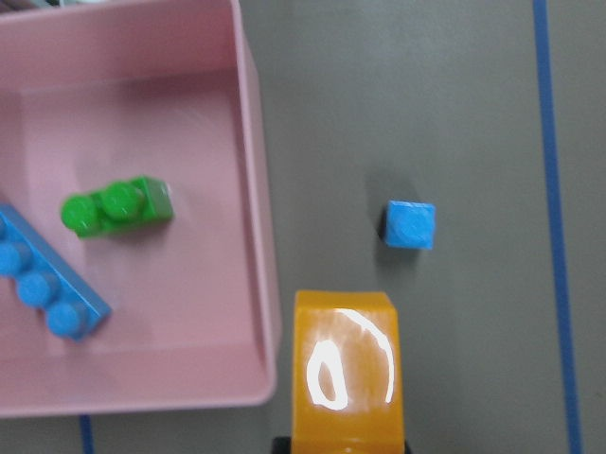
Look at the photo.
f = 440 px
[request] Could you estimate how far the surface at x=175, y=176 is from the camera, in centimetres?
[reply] 35.9 cm.
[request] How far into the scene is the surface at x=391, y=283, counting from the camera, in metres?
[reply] 0.345 m.
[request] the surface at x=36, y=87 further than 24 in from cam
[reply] No.
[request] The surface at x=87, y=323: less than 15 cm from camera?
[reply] No.
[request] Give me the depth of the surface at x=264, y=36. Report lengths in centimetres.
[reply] 35.3 cm.
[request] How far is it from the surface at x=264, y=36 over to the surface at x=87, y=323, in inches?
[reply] 10.7 in.
